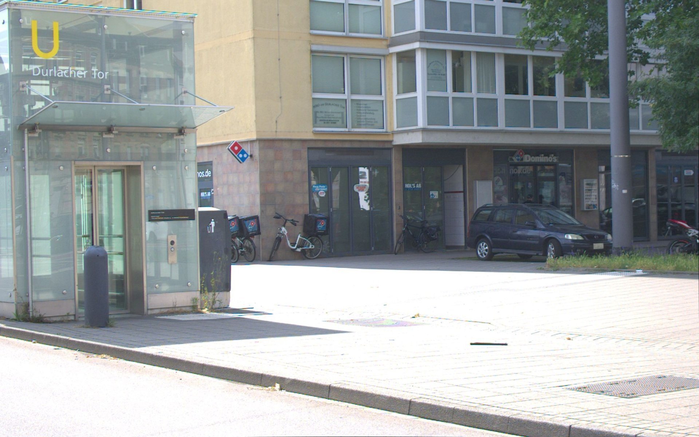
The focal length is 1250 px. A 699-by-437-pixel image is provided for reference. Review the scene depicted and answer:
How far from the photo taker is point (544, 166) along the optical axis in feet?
133

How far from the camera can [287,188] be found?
33.9 meters

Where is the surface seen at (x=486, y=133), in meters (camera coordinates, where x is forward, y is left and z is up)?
(36.06, -4.02, 2.30)

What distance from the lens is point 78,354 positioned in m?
14.0

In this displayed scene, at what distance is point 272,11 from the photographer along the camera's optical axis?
33586 mm

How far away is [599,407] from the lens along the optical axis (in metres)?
9.40

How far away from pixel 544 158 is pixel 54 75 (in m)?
24.4

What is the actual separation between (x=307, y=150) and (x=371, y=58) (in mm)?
3438

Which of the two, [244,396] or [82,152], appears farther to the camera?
[82,152]

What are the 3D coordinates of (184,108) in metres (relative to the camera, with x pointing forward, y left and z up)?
(17.92, 2.35, 1.51)

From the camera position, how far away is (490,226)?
33.3 m

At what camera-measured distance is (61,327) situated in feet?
53.8

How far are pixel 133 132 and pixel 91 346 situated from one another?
4.37 metres

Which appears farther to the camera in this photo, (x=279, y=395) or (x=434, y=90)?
(x=434, y=90)

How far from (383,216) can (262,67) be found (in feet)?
18.7

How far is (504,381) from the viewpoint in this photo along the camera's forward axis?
1081 centimetres

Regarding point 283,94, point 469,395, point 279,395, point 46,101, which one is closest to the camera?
point 469,395

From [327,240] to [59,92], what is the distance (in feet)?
58.3

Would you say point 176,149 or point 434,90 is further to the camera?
point 434,90

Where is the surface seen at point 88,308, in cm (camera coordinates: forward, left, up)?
(1710, 355, -128)

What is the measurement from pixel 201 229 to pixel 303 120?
1628cm

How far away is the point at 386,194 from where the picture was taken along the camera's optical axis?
3623cm

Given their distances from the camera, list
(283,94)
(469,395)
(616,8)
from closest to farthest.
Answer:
1. (469,395)
2. (616,8)
3. (283,94)
